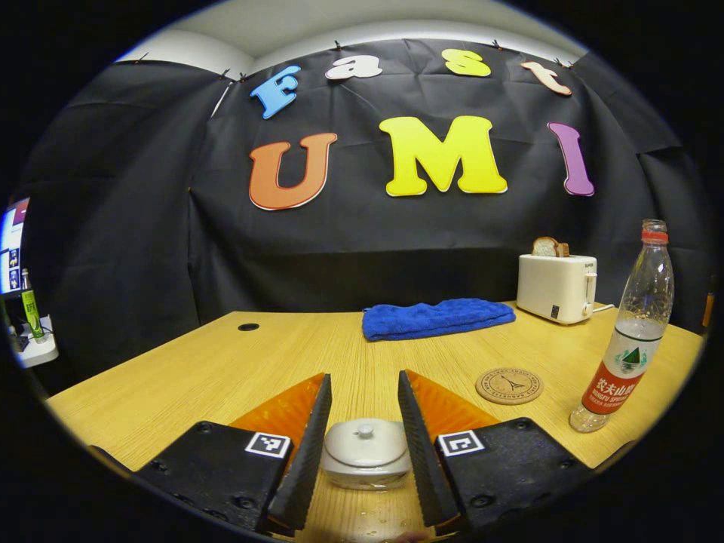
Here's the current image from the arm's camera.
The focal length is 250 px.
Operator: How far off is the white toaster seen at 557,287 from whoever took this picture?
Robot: 14.3 inches
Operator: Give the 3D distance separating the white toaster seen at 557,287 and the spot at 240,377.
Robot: 23.1 inches
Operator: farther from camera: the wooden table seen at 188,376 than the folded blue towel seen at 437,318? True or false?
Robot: false
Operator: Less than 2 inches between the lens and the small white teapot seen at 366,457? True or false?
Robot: false
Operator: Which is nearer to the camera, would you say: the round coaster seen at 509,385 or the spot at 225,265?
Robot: the round coaster seen at 509,385
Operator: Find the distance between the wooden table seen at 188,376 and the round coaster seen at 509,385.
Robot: 17.3 inches
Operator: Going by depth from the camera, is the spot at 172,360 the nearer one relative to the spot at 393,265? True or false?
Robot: true
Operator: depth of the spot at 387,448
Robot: 3.2 inches
